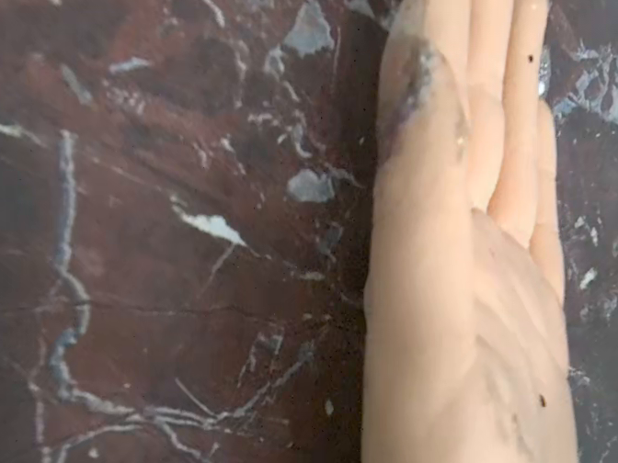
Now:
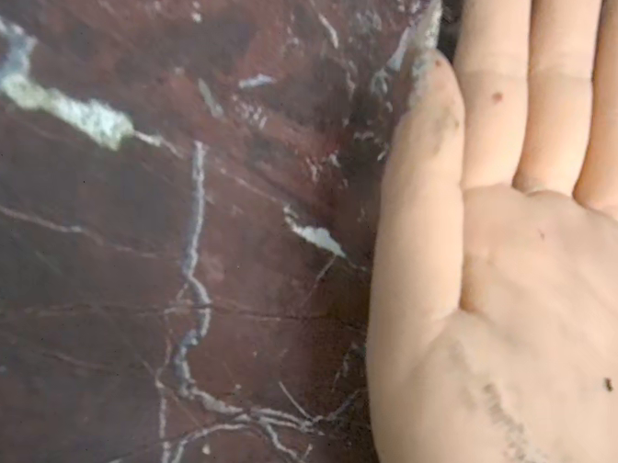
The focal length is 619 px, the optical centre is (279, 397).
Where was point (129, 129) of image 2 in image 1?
out of view
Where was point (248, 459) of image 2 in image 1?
[144, 461]
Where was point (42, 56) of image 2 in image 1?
out of view
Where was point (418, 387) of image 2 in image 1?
moved
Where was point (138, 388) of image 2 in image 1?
[9, 391]
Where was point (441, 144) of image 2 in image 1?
moved
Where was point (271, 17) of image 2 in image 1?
out of view
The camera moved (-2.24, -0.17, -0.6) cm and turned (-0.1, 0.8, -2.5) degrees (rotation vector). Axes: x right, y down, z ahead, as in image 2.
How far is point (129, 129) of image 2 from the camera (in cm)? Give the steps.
Same point in image 1: out of view, so can't triangulate
Depth ≈ 10.7 cm
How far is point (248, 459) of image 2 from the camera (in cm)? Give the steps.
Same point in image 1: (144, 461)
Lens distortion: small
Without the rotation = (144, 461) rotated by (0.1, -0.8, 2.5) degrees = (132, 454)
Parallax in x = 132 - 248 = -116 px
Pixels from centre = 132 - 279 = -147 px
Depth = (focal length * move right - pixels from centre * move ahead) / parallax = (619 * (-2.24) - (-147) * (-0.6)) / (-116) = (-1386.56 - 88.2) / (-116) = -1474.76 / (-116) = 12.7 cm
